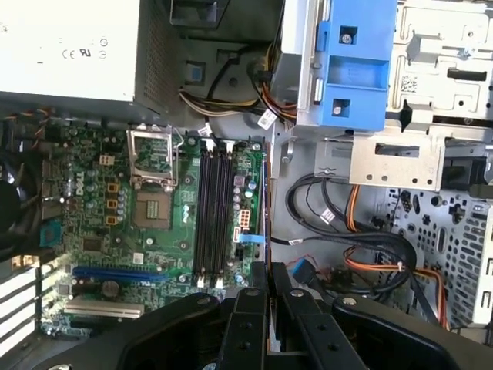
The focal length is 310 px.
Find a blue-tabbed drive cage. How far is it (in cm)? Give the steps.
Location: (355, 38)
Endpoints: (321, 58), (389, 66)
Size in pixels = sqrt((389 - 321)^2 + (66 - 58)^2) = 68 px
Real size: about 4.1 cm
Distance = focal length * real size / size in pixels = 310 * 4.1 / 68 = 18.7 cm
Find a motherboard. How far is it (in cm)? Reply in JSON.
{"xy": [158, 225], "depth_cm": 34.2}
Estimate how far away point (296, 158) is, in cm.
35.2
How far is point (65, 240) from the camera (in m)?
0.346
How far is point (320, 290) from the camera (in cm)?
29.0
